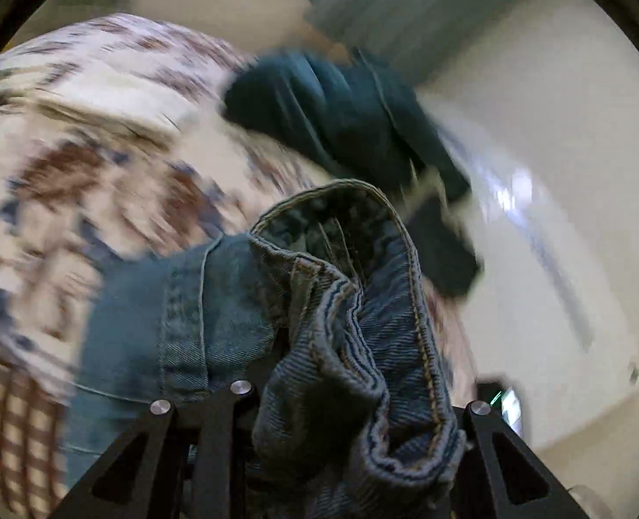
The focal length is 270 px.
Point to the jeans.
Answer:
(360,320)

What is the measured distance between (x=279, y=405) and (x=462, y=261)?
740 millimetres

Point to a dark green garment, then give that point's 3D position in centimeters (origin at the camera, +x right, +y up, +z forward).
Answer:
[342, 111], at (5.6, 35.8, 57.8)

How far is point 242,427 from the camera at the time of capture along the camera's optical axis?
0.066 m

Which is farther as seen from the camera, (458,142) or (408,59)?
(408,59)

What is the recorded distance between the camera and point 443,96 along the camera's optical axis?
3.616 feet

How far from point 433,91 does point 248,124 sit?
1.189m

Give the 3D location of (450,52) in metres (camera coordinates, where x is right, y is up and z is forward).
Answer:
(0.810, 1.285, 1.133)

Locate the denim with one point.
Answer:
[155,312]

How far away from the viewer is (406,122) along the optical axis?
614 mm

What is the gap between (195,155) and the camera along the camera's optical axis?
441mm

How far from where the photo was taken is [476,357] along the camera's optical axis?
0.550m

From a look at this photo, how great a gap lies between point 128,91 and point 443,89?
1423 millimetres

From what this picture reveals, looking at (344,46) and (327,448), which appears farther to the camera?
(344,46)

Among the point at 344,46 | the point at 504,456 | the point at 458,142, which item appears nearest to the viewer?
the point at 504,456

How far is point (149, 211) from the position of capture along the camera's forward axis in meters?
0.324

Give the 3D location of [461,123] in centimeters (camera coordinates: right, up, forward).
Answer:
(61.2, 59.0, 93.6)

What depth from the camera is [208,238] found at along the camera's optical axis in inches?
14.55

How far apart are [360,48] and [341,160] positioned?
571mm

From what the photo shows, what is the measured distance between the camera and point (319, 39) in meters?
1.125
